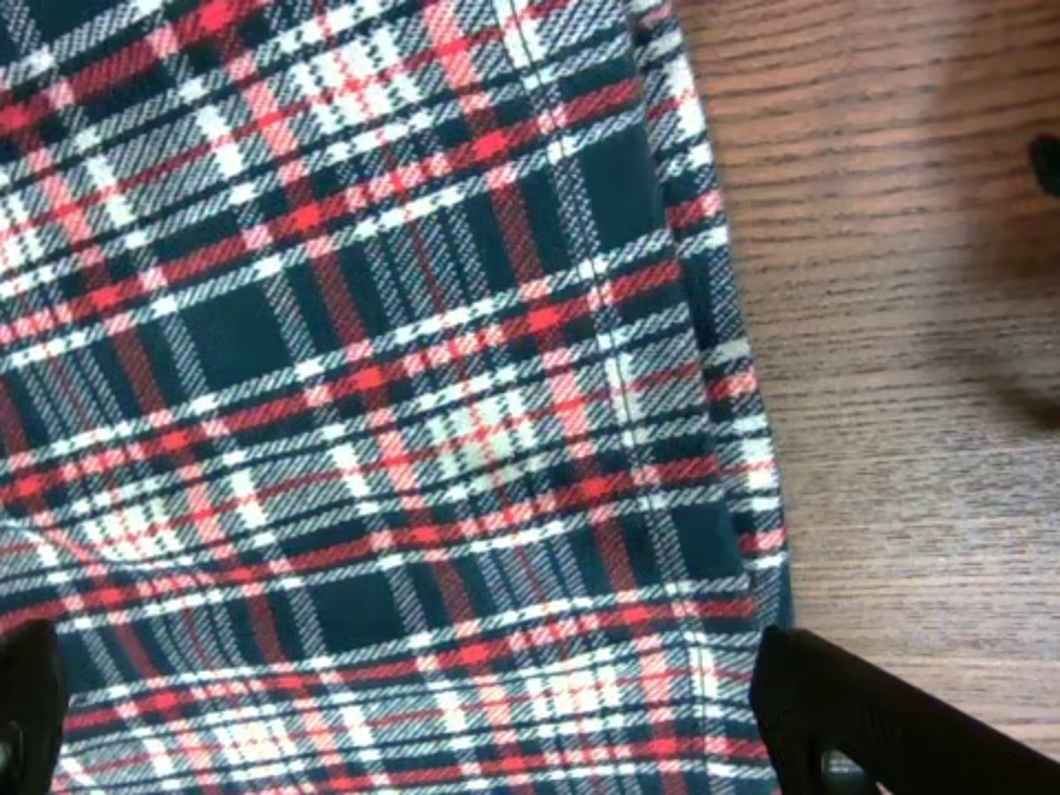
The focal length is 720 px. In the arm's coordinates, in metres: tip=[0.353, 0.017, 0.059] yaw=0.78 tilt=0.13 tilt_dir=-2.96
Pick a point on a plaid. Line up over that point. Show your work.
Plaid: at (239, 356)
Spot straight below the gripper: (460, 449)
Gap right in the image ≈ -0.048 m
Gap up in the image ≈ 0.020 m
Image right, in the arm's axes = (cos(yaw), sin(yaw)) = (cos(0.78), sin(0.78)) = (0.711, 0.703)
Image up, in the arm's axes = (-sin(yaw), cos(yaw)) = (-0.703, 0.711)
Move = gap right · image right + gap up · image up = -0.048 · (0.711, 0.703) + 0.020 · (-0.703, 0.711) = (-0.048, -0.020) m
New position = tip + move = (0.353, 0.017) + (-0.048, -0.020) = (0.305, -0.003) m
Length of the move = √((-0.048)² + (-0.020)²) = 0.052 m
Already lined up (within 0.02 m)? 0.052 ≥ 0.02, so no
